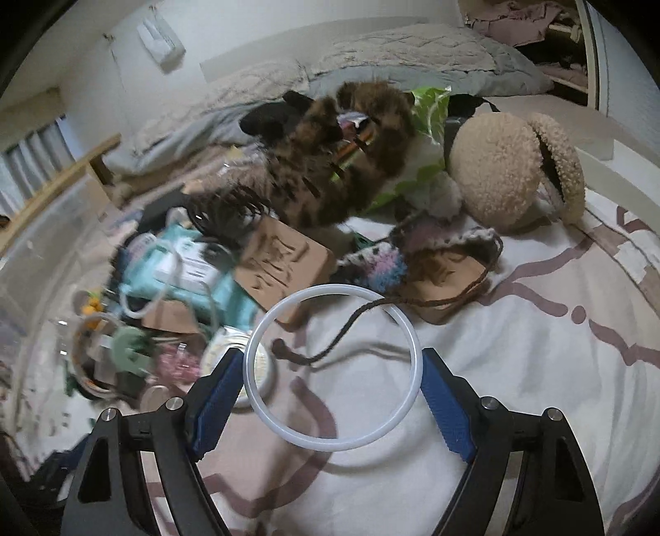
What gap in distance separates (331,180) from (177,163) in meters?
0.826

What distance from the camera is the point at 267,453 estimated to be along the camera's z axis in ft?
0.396

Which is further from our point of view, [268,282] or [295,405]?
[268,282]

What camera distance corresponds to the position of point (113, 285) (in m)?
0.207

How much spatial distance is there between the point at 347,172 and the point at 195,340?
0.569 ft

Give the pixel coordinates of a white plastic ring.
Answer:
(333, 367)

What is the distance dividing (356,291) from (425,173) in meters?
0.125

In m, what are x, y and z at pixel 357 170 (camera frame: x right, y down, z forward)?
(0.016, -0.072, 0.151)

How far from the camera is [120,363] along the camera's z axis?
174 millimetres

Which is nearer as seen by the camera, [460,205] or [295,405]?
[295,405]

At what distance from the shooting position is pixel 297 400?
0.143 m

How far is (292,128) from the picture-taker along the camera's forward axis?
24.2 centimetres

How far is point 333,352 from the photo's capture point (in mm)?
161

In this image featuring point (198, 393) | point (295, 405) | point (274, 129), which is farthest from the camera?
point (274, 129)

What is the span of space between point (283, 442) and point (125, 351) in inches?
7.12

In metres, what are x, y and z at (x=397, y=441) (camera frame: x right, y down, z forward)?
(0.033, 0.080, 0.108)

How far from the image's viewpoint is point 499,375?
11.2 cm

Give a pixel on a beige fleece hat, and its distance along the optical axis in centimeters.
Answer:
(507,173), 14.1 centimeters

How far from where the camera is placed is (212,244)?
233mm
